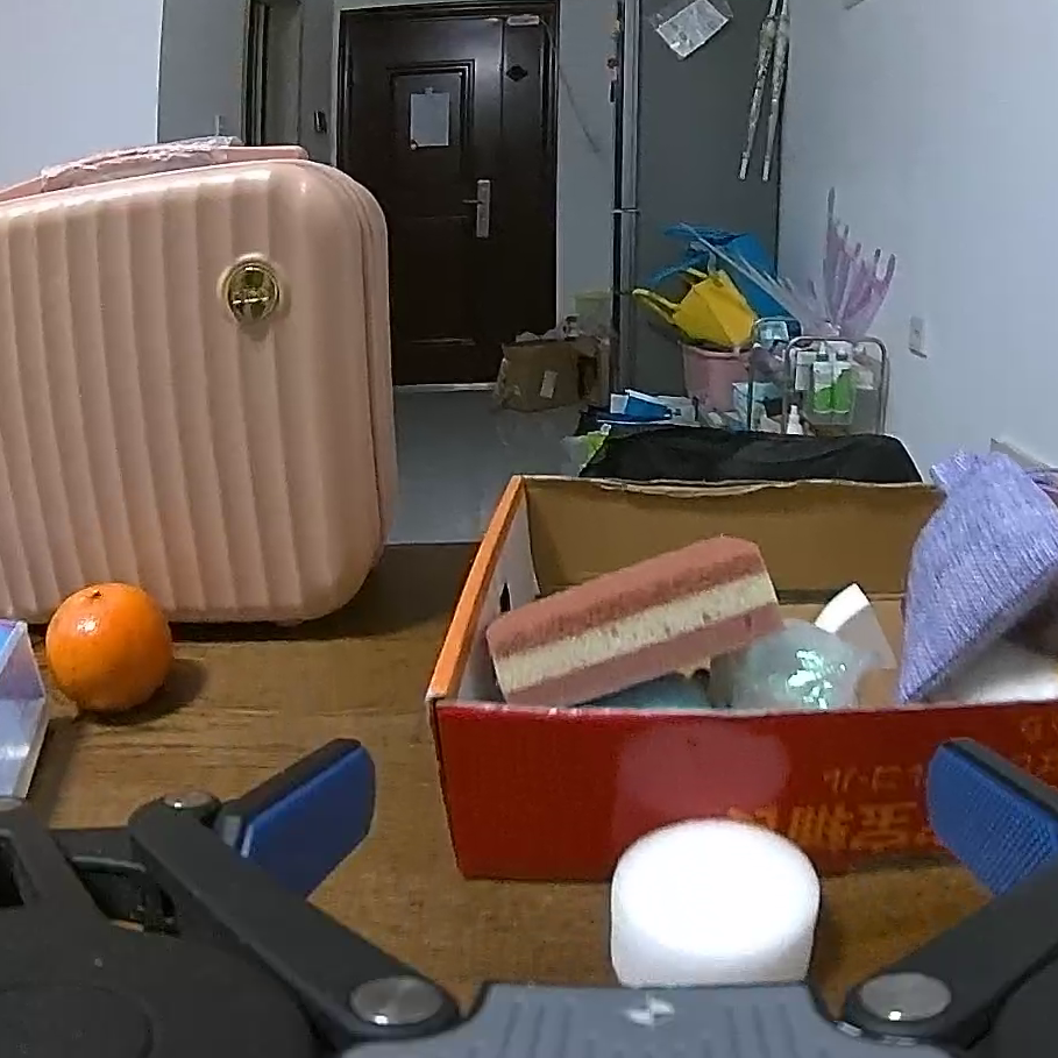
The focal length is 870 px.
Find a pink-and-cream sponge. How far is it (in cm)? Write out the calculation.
Location: (646, 631)
Edges: (495, 675), (771, 580)
Size in the image = √((771 - 495)² + (675 - 580)²) = 292 px
Physical size ≈ 9.8 cm
Distance = focal length · physical size / size in the image = 870 · 9.8 / 292 = 29.2 cm
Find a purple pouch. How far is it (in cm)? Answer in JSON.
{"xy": [984, 569], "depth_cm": 29.2}
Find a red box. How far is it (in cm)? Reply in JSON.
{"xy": [866, 778], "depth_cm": 25.3}
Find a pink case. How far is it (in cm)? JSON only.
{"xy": [125, 393], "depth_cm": 35.5}
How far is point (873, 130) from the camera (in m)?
1.950
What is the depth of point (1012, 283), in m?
1.392
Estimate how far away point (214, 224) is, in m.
0.337
